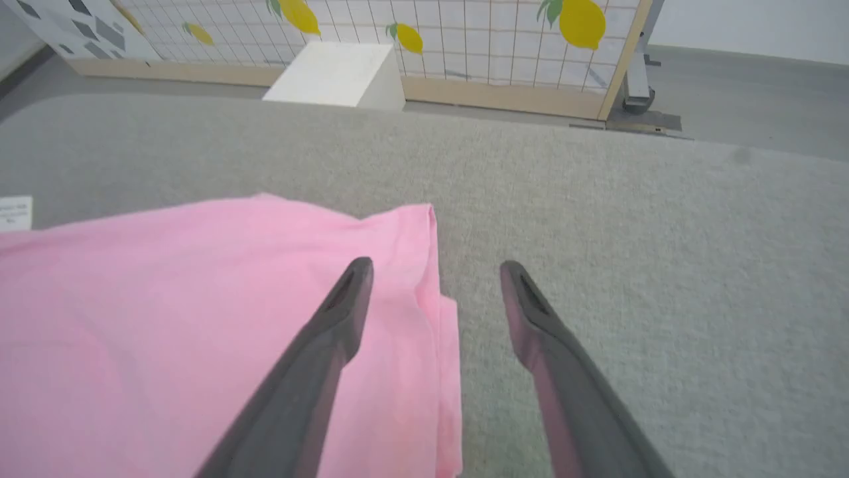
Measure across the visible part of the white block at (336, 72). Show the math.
True size ~ 25.1 cm
Edge pixels: (285, 68), (400, 78)
Apparent size = sqrt((400 - 285)**2 + (78 - 68)**2) = 115 px
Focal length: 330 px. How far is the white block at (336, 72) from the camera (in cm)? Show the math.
Distance from the camera = focal length * true size / apparent size = 330 * 25.1 / 115 = 72.0 cm
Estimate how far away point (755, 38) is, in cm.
64.1
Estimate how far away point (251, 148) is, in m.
0.26
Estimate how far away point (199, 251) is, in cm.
17.2
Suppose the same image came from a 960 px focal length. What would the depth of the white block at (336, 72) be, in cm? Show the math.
Distance from the camera = focal length * true size / apparent size = 960 * 25.1 / 115 = 209.5 cm
